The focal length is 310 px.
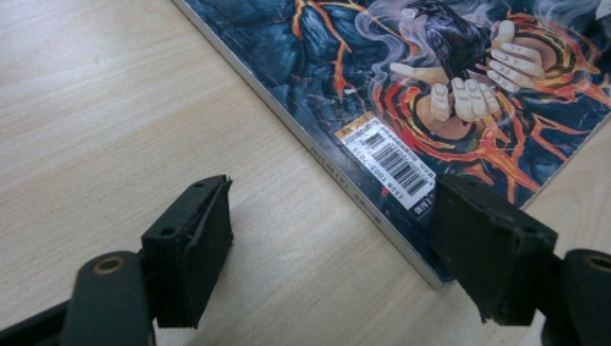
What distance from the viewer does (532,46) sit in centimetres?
16.0

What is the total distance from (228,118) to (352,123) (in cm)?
5.1

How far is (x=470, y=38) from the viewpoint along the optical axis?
0.521 ft

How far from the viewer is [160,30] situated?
5.96 inches

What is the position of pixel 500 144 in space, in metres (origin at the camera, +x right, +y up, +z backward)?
(0.079, 0.012, -0.126)

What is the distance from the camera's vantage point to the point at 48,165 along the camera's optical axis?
11.1cm

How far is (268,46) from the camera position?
140 millimetres

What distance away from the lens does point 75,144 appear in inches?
4.57

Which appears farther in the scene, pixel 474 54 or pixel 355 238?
pixel 474 54

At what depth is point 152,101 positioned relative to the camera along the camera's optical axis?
0.13 meters

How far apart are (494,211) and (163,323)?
7.6 cm

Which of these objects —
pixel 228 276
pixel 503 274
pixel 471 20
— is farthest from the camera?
pixel 471 20

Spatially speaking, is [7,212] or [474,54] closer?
[7,212]

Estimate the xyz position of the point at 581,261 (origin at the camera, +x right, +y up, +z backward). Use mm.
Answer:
(51, -16, -58)

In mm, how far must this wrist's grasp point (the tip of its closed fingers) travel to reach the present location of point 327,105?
37

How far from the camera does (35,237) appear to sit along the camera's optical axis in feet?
0.32

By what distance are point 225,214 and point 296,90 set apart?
0.210ft

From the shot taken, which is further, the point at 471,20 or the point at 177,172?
the point at 471,20

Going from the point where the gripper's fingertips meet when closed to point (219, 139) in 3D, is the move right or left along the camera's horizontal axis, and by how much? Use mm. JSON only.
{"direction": "left", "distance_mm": 44}

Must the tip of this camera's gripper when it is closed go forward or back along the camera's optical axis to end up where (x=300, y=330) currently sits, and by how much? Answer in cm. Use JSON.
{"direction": "back", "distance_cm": 1.9}

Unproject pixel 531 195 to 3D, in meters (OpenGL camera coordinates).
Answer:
(0.083, -0.008, -0.114)

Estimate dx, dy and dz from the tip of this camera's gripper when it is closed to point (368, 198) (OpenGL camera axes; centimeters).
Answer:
(1.2, -0.1, 0.5)

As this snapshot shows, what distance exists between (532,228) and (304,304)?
0.215 feet

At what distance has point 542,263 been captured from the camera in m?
0.06

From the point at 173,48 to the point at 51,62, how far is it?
5.1cm

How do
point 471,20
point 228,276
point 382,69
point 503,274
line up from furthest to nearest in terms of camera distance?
point 471,20 → point 382,69 → point 228,276 → point 503,274

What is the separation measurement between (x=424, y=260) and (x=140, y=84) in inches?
5.20
